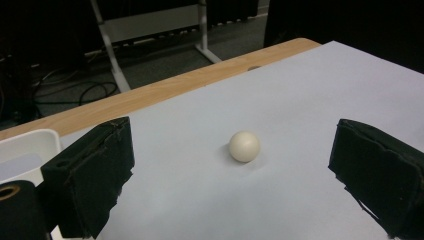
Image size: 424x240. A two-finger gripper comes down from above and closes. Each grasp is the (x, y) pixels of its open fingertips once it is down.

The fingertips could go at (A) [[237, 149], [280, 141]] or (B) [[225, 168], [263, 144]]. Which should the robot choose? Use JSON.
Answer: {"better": "B", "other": "finger_hits_object"}

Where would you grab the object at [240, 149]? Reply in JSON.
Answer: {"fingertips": [[220, 149], [266, 157]]}

